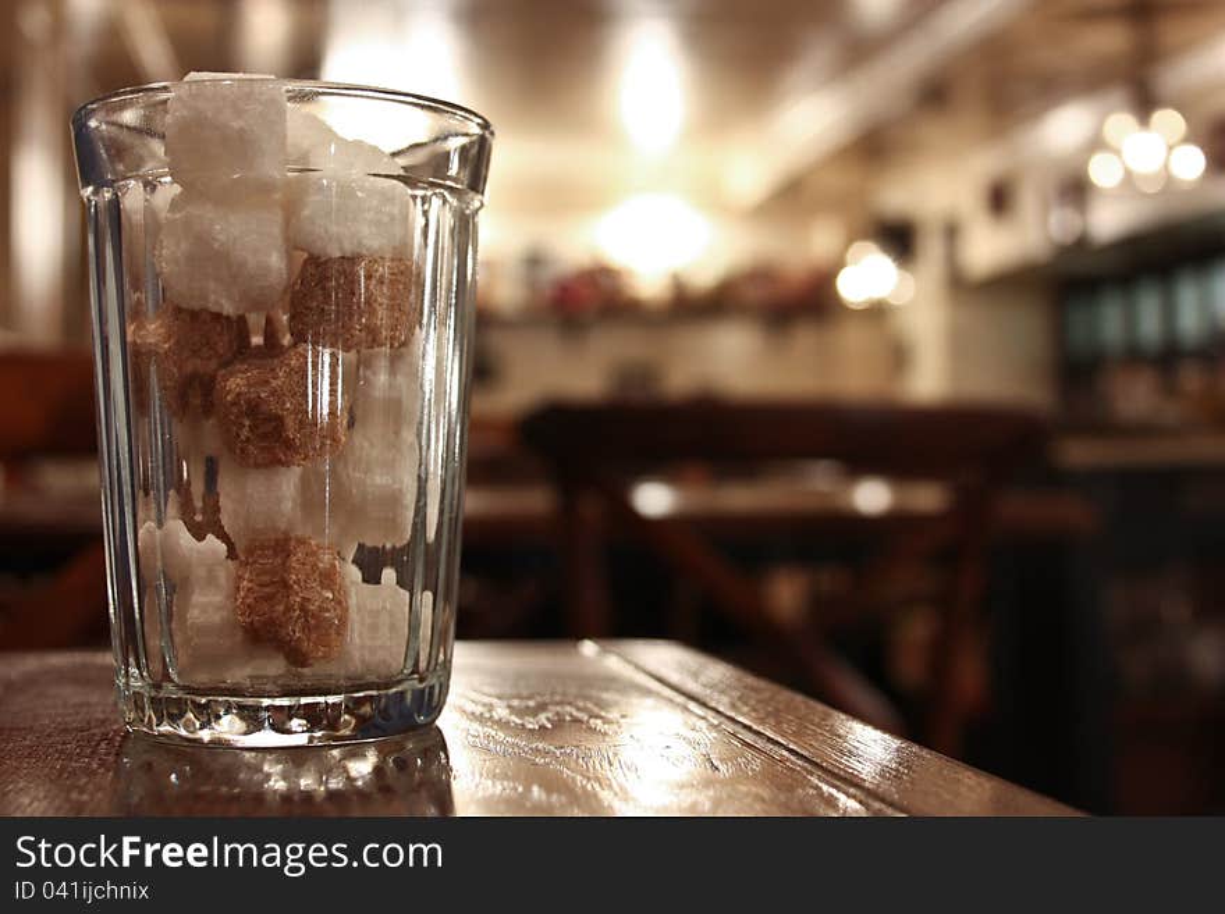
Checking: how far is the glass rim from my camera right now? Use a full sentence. Relative to the camera, the glass rim sits at a depth of 13.9 inches.
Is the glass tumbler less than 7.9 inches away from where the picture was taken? No
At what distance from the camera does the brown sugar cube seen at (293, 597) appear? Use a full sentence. The z-distance from the camera to the brown sugar cube seen at (293, 597) is 13.6 inches.
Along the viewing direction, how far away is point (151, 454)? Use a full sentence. Point (151, 454) sits 14.1 inches from the camera.
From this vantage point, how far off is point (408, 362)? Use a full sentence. Seen from the camera, point (408, 362) lies at a depth of 14.2 inches.
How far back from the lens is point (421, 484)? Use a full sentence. The estimated depth of point (421, 484) from the camera is 14.4 inches.
